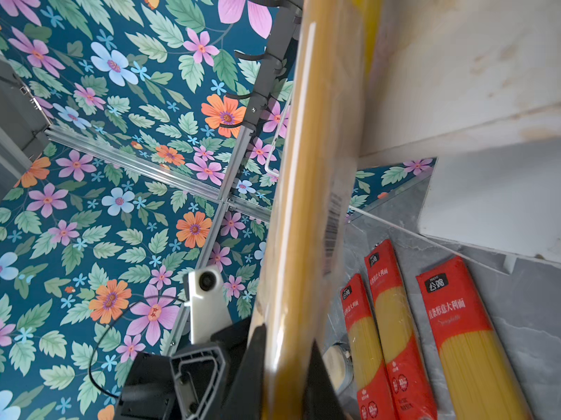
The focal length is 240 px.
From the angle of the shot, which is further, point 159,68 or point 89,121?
point 89,121

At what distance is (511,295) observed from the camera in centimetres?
31.4

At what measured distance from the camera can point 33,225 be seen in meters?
0.64

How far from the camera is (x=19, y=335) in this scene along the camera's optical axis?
22.23 inches

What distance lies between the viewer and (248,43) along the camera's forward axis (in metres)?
0.39

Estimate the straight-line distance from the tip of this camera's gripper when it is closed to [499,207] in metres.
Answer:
0.23

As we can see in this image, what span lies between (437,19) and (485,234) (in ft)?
0.66

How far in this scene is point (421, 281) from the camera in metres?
0.42

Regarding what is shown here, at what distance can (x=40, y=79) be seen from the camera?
1.792ft

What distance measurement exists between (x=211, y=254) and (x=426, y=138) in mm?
783

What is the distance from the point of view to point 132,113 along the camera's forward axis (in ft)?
1.92

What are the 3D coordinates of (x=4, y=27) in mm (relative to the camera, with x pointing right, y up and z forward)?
(-535, 331, 446)

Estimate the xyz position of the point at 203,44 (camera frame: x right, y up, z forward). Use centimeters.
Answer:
(-13.4, 27.3, 40.4)

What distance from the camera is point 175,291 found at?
2.347 ft

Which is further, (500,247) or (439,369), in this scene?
(439,369)

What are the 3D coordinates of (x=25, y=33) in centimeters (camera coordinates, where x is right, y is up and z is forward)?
(-49.7, 32.2, 44.8)

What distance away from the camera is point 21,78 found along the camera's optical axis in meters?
0.56

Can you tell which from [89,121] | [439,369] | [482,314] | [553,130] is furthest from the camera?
[89,121]

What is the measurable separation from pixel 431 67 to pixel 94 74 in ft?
2.17

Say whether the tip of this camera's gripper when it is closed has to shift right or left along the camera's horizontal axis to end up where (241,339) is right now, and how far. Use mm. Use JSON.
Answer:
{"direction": "left", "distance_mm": 43}

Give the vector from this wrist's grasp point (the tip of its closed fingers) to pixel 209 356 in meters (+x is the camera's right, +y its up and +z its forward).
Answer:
(-0.059, -0.067, 0.104)

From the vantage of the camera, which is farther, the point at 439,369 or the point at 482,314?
the point at 439,369

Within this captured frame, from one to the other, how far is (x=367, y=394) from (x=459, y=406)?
0.16 m

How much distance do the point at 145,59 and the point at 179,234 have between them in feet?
1.58

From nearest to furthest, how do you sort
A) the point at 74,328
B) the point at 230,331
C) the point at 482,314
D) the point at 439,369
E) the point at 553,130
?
the point at 553,130 → the point at 230,331 → the point at 482,314 → the point at 439,369 → the point at 74,328

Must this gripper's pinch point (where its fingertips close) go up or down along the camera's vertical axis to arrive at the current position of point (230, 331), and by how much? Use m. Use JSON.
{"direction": "down", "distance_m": 0.083}

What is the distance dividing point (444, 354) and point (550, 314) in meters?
0.13
